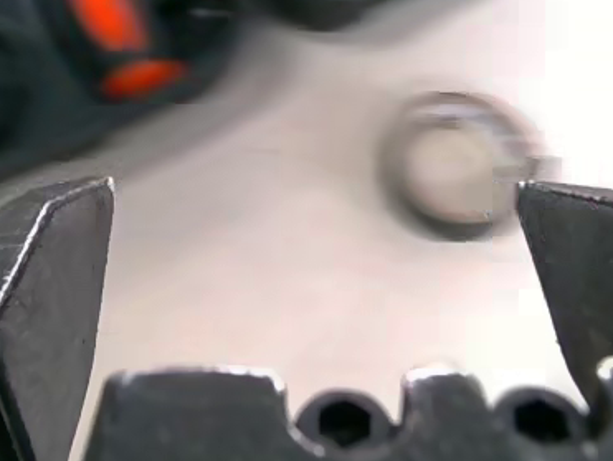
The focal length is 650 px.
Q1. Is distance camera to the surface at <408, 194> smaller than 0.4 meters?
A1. Yes.

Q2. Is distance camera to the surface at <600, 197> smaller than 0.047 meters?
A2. No.

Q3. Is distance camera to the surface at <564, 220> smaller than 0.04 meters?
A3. No.

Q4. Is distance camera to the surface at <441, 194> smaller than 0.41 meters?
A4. Yes.

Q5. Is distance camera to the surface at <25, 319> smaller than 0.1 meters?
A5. Yes.

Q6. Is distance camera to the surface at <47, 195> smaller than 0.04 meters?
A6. No.

